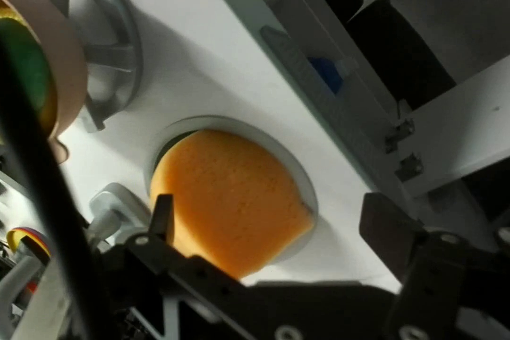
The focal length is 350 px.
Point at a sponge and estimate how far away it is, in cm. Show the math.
Location: (242, 215)
Edge pixels: (177, 142), (271, 259)
Span in the image = √((271 - 177)² + (259 - 142)²) = 150 px
Real span ≈ 11.4 cm
Depth = focal length · real span / span in the image = 350 · 11.4 / 150 = 26.6 cm
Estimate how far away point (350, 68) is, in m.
0.457
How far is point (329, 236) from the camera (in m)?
0.284
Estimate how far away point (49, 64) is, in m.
0.208
